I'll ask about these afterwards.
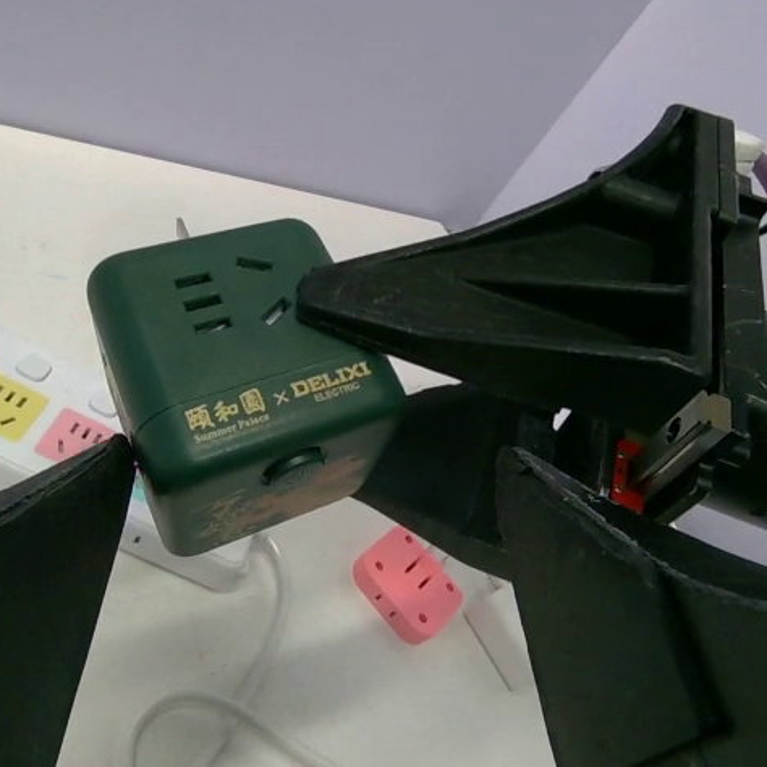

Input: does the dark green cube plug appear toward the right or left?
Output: left
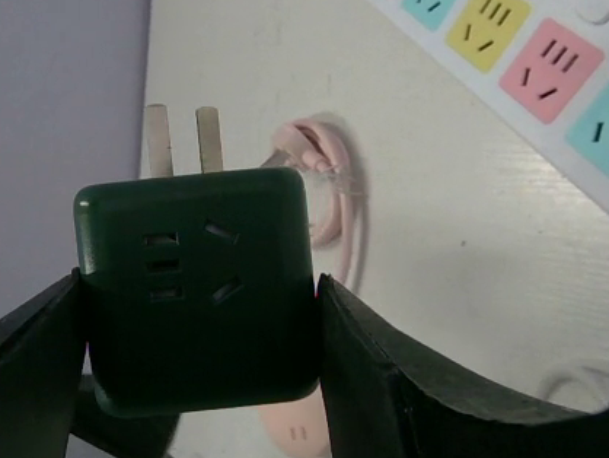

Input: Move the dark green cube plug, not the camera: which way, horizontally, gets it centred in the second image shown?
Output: right
